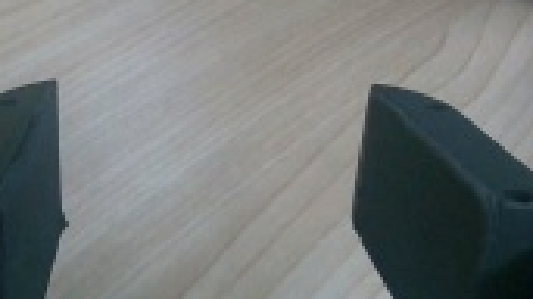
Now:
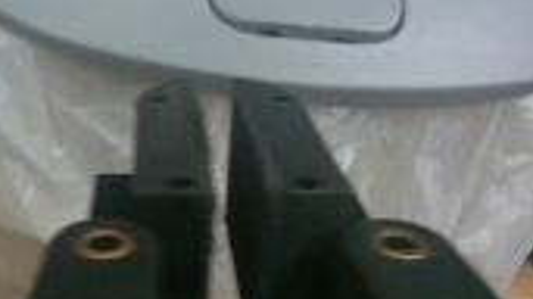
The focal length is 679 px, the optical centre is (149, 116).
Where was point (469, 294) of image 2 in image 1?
on the gripper
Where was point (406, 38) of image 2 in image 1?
out of view
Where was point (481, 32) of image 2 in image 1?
out of view
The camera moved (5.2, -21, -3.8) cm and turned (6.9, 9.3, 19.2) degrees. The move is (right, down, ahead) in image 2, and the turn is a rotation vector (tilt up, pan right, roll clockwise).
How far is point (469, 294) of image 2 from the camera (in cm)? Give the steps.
In image 1: it moves with the camera, so can't triangulate
Depth by eye ≈ 6.4 cm
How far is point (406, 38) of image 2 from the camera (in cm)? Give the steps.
In image 1: out of view, so can't triangulate
Depth by eye ≈ 13.8 cm
